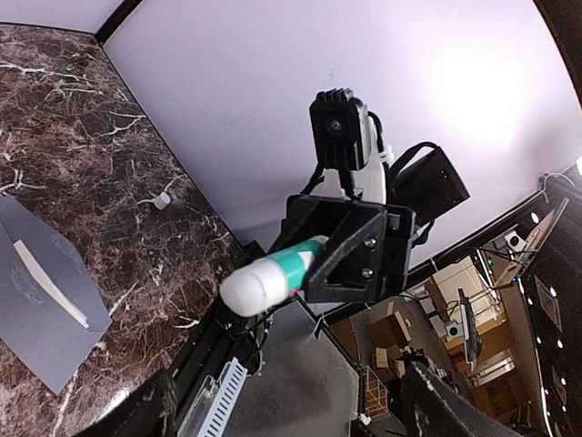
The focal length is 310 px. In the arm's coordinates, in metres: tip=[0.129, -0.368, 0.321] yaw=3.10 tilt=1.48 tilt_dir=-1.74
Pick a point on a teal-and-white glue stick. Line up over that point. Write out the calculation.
Teal-and-white glue stick: pixel (259, 286)
Where the gripper would land: (43, 432)
Error right in the image ≈ -0.011 m, ignoring height (the point only appears right of the landing spot because of the viewpoint)
Error up in the image ≈ 0.044 m
Image right, in the arm's axes = (cos(yaw), sin(yaw)) = (cos(3.10), sin(3.10)) = (-0.999, 0.042)
Image up, in the arm's axes = (-sin(yaw), cos(yaw)) = (-0.042, -0.999)
Move = error right × image right + error up × image up = -0.011 × (-0.999, 0.042) + 0.044 × (-0.042, -0.999) = (0.009, -0.044) m
Goal = tip + move = (0.129, -0.368) + (0.009, -0.044) = (0.138, -0.412) m
Distance to move = √(0.009² + (-0.044)²) = 0.045 m
Lined up already (within 0.02 m)? 0.045 ≥ 0.02, so no
